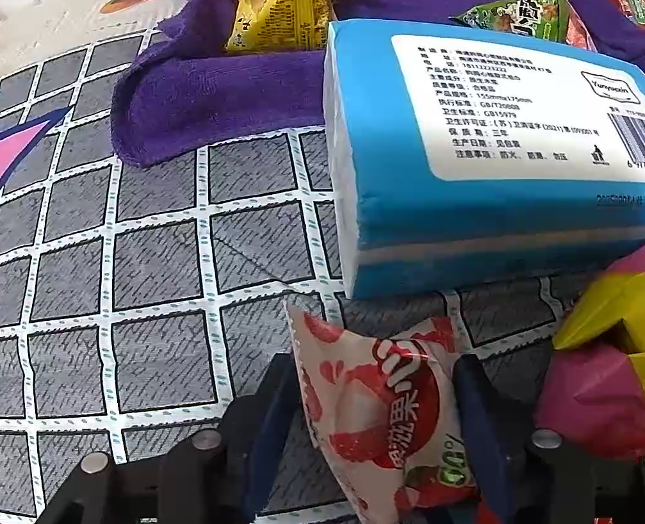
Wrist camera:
Order pixel (231, 21) and pixel (505, 198) by distance to the camera: which is closest? Answer: pixel (505, 198)
Quick one: pixel (204, 109) or pixel (412, 59), which is farther out from the camera? Answer: pixel (204, 109)
Estimate the camera's range to pixel (358, 17). Answer: 216 mm
What's the camera depth reading for pixel (468, 236)? Answer: 102 mm
Tell me the distance from the viewpoint to pixel (341, 118). Answer: 108 mm
Straight-line distance, pixel (341, 118) to pixel (231, 21)? Answer: 144 mm
